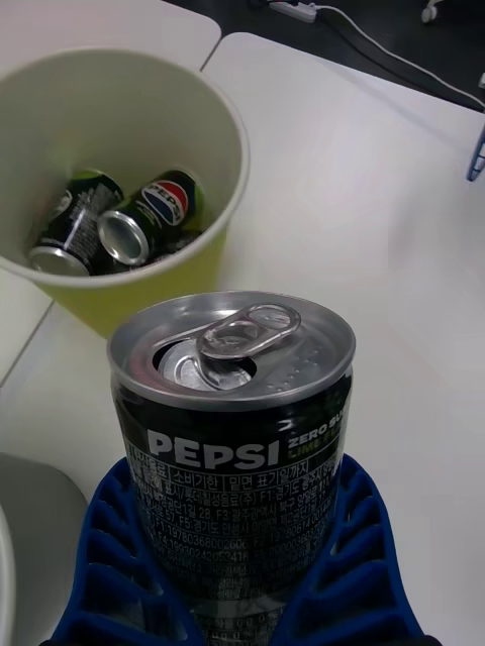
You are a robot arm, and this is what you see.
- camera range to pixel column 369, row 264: 52 cm.
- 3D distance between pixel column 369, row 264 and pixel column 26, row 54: 60 cm.
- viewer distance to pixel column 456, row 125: 61 cm.
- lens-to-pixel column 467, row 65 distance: 183 cm.
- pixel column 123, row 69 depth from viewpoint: 31 cm.
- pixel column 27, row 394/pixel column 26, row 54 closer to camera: Pixel column 27, row 394.
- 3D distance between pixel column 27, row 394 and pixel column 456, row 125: 71 cm.
